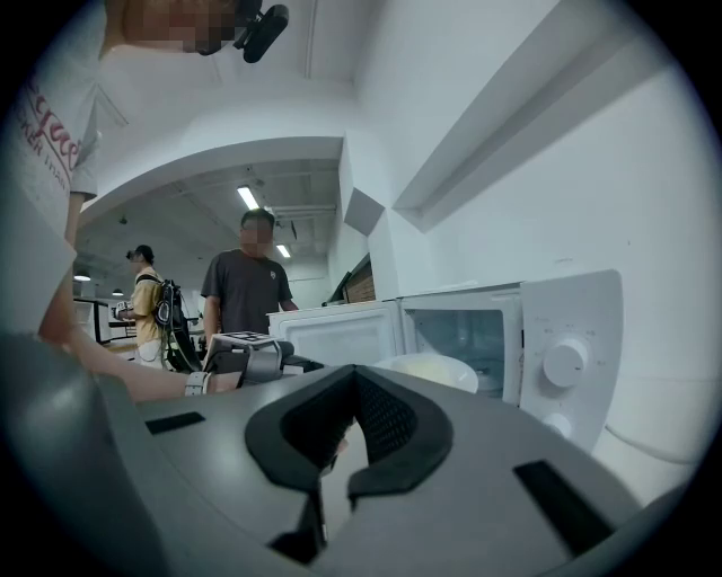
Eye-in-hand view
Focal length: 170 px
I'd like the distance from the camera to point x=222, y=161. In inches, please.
36.1 inches.

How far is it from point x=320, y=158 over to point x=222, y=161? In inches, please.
30.6 inches.

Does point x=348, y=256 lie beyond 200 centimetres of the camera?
Yes.

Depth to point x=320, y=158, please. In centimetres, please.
117.0 centimetres.

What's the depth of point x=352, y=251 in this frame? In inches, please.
86.6 inches.

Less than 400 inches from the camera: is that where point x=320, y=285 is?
Yes.

